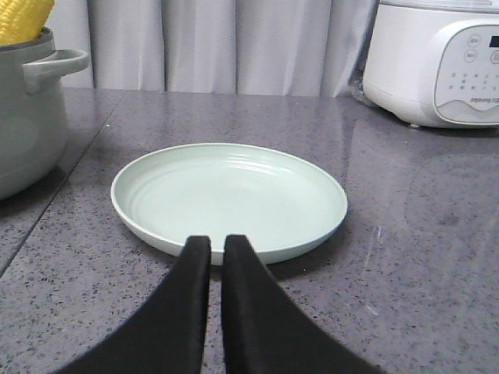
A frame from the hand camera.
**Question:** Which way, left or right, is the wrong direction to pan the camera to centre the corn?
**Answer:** Right.

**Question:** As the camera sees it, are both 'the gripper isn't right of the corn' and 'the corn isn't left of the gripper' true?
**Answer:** No.

